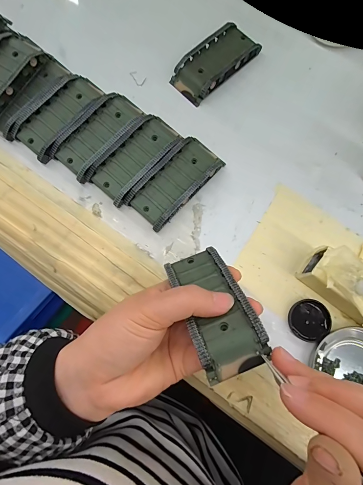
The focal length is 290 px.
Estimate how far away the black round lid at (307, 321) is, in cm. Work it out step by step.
Edges: (287, 321), (331, 321)
Actual span ≈ 3.9 cm
Span in pixels = 331 − 287 = 44 px
Distance = focal length × actual span ÷ span in pixels = 290 × 3.9 ÷ 44 = 25.7 cm
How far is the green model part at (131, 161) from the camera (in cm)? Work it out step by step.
Edges: (167, 125), (104, 193)
Actual span ≈ 9.0 cm
Span in pixels = √((167 − 104)² + (193 − 125)²) = 93 px
Distance = focal length × actual span ÷ span in pixels = 290 × 9.0 ÷ 93 = 28.1 cm
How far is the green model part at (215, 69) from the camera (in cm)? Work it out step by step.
Edges: (178, 91), (245, 34)
Actual span ≈ 9.3 cm
Span in pixels = √((245 − 178)² + (91 − 34)²) = 88 px
Distance = focal length × actual span ÷ span in pixels = 290 × 9.3 ÷ 88 = 30.6 cm
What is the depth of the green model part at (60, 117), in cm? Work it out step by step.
Edges: (85, 79), (30, 150)
Actual span ≈ 9.0 cm
Span in pixels = √((85 − 30)² + (150 − 79)²) = 90 px
Distance = focal length × actual span ÷ span in pixels = 290 × 9.0 ÷ 90 = 29.0 cm
